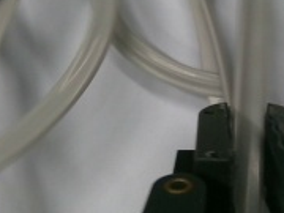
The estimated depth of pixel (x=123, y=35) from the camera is 0.14 m.
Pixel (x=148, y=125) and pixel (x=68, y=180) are 0.04 m apart.
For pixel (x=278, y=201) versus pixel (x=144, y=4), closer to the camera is pixel (x=278, y=201).
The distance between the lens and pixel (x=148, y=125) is 0.14 m.
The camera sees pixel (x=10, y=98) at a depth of 0.16 m.
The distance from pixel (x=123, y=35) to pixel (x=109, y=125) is 0.04 m.
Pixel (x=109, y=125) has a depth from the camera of 0.14 m.
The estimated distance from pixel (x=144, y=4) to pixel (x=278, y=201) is 0.11 m.
